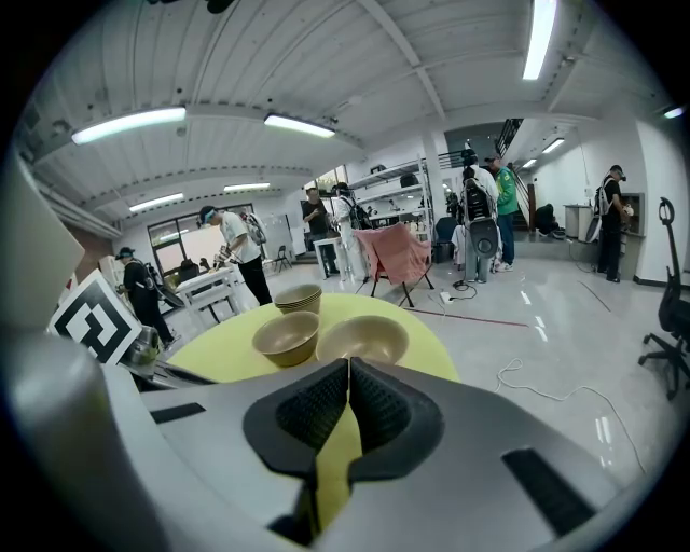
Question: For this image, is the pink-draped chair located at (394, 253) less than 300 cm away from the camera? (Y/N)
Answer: Y

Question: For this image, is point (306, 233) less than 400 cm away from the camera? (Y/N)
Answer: N

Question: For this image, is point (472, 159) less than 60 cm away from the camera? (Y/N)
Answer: N

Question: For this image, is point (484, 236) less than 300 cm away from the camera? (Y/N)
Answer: Y

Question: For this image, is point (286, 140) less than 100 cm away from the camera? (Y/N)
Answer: N

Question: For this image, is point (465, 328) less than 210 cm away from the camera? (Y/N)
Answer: Y

